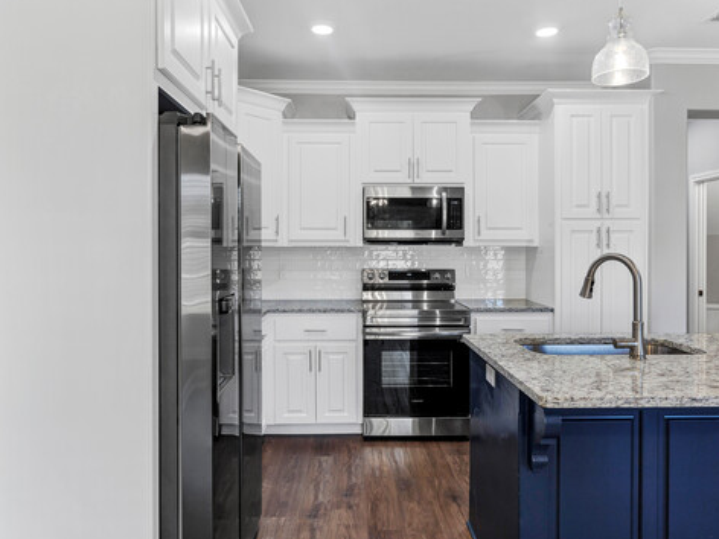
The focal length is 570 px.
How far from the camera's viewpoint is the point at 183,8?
181cm

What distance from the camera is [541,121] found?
13.5 feet

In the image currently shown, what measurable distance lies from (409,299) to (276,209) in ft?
4.01

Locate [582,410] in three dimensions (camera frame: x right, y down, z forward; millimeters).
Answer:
(706, 445, 1795)

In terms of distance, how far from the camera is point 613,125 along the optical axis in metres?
3.83

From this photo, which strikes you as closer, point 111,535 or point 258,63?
point 111,535

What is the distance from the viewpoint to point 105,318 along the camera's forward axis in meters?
1.59

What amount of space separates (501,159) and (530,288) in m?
1.04

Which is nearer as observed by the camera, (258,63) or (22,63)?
(22,63)

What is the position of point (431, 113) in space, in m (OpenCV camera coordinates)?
(0.52, -1.11, 4.02)

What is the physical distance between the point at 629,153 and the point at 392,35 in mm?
1802

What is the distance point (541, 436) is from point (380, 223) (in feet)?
8.33

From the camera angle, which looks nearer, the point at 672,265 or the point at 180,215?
the point at 180,215

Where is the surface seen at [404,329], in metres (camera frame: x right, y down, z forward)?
(0.30, 0.40, 3.83)

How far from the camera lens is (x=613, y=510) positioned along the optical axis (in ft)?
5.91

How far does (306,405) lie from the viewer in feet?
12.8

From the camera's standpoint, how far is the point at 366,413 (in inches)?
153

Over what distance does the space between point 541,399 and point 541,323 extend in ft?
8.33

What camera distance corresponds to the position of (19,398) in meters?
1.60

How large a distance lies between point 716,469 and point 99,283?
1954mm

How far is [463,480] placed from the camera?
3.18 m
